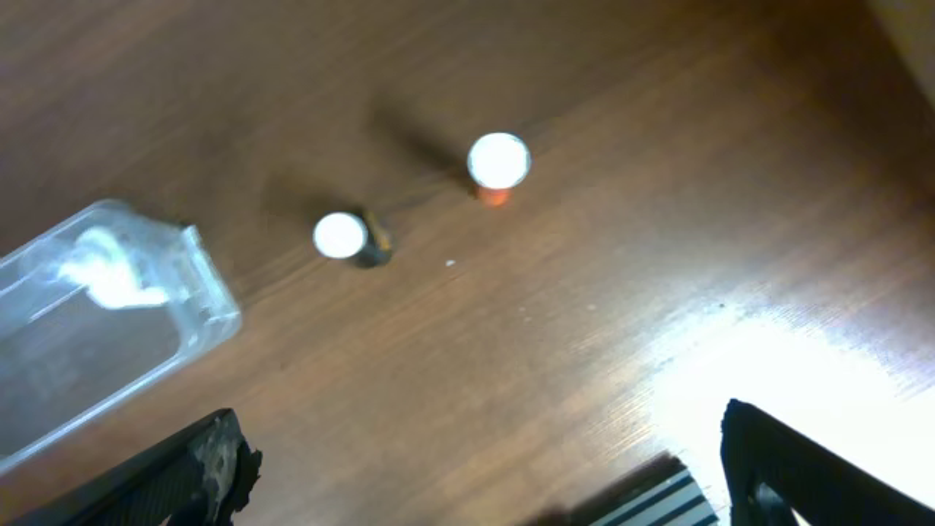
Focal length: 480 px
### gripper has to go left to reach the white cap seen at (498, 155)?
no

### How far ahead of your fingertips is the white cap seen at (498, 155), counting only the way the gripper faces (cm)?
approximately 22.4 centimeters

